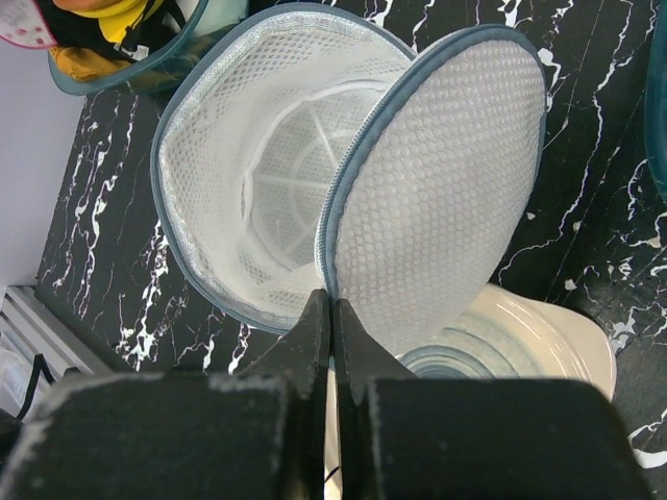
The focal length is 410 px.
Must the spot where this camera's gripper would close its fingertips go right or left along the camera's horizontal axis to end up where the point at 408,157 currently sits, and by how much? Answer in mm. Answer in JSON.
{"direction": "right", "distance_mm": 24}

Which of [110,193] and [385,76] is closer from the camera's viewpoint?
[385,76]

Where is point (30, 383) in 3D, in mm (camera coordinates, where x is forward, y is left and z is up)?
(519, 395, -166)

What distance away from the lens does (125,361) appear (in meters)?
0.459

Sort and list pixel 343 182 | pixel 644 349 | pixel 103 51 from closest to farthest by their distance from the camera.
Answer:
pixel 343 182 → pixel 644 349 → pixel 103 51

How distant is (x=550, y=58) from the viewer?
0.261 metres

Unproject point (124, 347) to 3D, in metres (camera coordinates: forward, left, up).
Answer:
(0.460, 0.242, -0.106)

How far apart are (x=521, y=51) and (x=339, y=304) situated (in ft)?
0.360

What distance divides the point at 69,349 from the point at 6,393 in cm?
17.6

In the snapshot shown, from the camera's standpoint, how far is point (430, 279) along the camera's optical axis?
157mm

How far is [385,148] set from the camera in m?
0.122

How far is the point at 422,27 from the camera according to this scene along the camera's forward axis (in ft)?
1.002

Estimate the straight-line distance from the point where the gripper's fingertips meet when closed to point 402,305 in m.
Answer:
0.027

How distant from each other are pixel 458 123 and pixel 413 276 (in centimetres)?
5.5

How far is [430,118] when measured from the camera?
126 millimetres

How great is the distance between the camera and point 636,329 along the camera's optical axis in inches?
9.06

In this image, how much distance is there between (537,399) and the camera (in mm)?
33

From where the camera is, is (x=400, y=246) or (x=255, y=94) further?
(x=255, y=94)

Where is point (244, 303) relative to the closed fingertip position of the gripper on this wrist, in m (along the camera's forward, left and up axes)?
(0.050, 0.044, -0.005)

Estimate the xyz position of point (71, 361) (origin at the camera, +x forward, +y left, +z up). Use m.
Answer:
(0.507, 0.334, -0.135)

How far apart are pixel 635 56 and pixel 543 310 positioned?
0.526 ft

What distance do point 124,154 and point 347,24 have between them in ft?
1.294

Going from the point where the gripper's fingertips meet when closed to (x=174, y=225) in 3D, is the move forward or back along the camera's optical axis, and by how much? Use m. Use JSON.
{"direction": "forward", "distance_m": 0.054}

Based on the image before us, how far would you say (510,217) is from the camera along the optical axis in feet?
0.557

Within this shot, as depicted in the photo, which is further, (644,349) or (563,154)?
(563,154)

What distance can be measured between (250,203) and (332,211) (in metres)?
0.113

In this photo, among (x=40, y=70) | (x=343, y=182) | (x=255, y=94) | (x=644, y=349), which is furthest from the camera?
(x=40, y=70)
